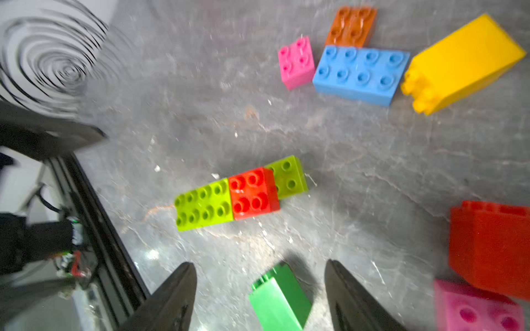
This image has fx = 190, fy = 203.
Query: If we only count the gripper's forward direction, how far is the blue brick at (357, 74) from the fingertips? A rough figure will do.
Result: Around 10 centimetres
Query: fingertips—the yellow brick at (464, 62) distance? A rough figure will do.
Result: Around 16 centimetres
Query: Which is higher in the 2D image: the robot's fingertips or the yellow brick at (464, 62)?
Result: The yellow brick at (464, 62)
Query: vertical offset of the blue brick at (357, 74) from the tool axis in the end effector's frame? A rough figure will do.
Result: 8 centimetres up
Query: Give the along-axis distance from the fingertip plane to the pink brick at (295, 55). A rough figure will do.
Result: Around 14 centimetres
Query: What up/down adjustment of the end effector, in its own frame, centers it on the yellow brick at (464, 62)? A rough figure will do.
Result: 9 centimetres up
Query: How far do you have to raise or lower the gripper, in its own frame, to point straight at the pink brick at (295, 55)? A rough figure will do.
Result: 10 centimetres up
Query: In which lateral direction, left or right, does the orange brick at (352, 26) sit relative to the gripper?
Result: Right
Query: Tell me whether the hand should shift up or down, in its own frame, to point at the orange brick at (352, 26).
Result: Up
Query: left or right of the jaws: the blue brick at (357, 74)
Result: Right
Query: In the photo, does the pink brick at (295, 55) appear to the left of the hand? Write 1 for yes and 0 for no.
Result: 0
